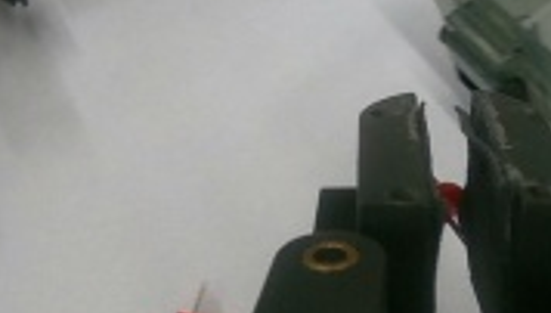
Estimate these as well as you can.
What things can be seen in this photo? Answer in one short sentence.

There are dark gripper jaws, a small red object, a pale surface and a greenish object in the top right corner.

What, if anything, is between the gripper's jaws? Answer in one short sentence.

A small red object is between the jaws.

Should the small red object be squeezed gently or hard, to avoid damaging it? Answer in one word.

Gently

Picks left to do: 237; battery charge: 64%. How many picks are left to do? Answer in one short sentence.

There are 237 picks left to do.

Which of the table at (131, 261) and the spot at (481, 85) is the camera farther from?

table at (131, 261)

